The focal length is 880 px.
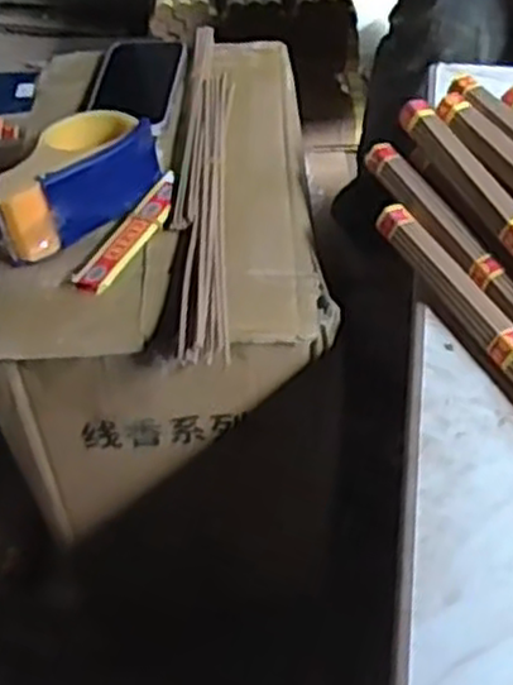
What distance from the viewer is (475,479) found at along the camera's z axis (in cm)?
51.1

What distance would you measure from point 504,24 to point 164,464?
0.531m

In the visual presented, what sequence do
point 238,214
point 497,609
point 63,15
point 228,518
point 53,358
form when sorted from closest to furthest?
point 497,609 < point 53,358 < point 238,214 < point 228,518 < point 63,15

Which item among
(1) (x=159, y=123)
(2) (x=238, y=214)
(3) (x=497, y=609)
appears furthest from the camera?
(1) (x=159, y=123)

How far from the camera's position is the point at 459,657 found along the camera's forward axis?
43.6 centimetres

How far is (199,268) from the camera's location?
66.3 centimetres

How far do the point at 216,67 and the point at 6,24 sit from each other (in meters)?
0.988

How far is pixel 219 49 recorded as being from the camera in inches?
35.29

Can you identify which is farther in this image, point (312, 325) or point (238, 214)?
point (238, 214)

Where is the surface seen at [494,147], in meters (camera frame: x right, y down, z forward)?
(0.181, -0.148, 0.670)

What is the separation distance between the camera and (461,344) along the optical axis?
1.904 ft

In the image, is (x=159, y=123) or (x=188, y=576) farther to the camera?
(x=188, y=576)

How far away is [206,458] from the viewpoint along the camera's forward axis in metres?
0.879

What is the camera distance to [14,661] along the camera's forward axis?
0.886 m

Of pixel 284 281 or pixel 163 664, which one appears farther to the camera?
pixel 163 664

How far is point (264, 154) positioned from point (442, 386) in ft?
1.036

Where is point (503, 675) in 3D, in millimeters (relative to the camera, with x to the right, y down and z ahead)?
(124, 167, 429)

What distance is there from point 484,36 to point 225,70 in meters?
0.253

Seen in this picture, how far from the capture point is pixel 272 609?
88.6cm

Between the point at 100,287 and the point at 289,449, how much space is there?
0.990 feet

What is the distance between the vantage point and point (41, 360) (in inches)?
25.78

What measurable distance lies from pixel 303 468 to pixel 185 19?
2.280 ft

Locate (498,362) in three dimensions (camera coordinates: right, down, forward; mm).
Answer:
(154, 13, 554)
